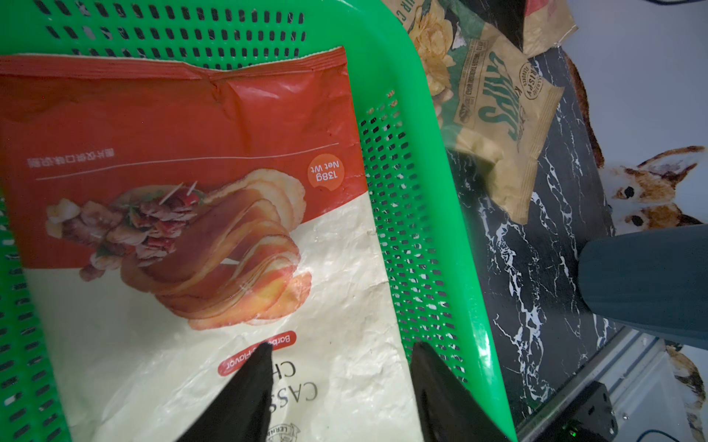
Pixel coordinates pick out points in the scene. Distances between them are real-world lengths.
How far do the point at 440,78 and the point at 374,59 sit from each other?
0.138 metres

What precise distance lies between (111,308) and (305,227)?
10.4cm

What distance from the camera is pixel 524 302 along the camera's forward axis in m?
0.318

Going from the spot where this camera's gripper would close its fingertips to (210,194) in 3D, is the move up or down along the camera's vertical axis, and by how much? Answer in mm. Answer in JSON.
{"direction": "up", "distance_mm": 62}

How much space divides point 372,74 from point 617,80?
523 millimetres

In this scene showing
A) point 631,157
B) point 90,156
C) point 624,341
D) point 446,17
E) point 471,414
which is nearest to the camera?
point 471,414

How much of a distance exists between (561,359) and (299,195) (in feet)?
1.349

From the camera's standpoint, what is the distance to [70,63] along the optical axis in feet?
0.401

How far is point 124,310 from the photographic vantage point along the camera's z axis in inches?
4.82

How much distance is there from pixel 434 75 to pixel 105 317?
32.8 cm

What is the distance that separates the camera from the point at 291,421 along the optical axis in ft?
0.509

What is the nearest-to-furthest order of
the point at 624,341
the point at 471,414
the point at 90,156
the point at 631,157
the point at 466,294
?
the point at 471,414 < the point at 90,156 < the point at 466,294 < the point at 624,341 < the point at 631,157

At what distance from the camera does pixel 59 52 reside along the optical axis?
0.414 ft

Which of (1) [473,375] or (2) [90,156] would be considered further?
(1) [473,375]

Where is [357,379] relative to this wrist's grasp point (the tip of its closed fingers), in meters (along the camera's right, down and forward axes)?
(0.008, 0.051, 0.068)

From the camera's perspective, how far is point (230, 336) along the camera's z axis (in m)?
0.145

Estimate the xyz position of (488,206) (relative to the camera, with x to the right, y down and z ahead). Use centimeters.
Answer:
(18.1, -1.1, 31.4)

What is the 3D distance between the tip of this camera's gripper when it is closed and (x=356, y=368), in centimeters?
8.2

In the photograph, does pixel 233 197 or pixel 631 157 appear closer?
pixel 233 197

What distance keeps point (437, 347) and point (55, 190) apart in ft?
0.783

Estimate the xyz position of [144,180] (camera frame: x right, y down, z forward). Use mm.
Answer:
(-104, -17, 127)

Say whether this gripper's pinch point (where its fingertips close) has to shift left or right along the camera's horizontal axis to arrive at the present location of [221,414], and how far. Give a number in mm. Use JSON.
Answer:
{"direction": "left", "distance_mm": 30}

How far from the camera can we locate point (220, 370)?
0.463ft

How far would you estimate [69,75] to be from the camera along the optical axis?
121mm

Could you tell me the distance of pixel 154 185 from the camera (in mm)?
129

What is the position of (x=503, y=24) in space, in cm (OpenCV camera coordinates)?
(23.2, -26.6, 36.5)

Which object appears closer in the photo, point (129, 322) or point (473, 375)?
point (129, 322)
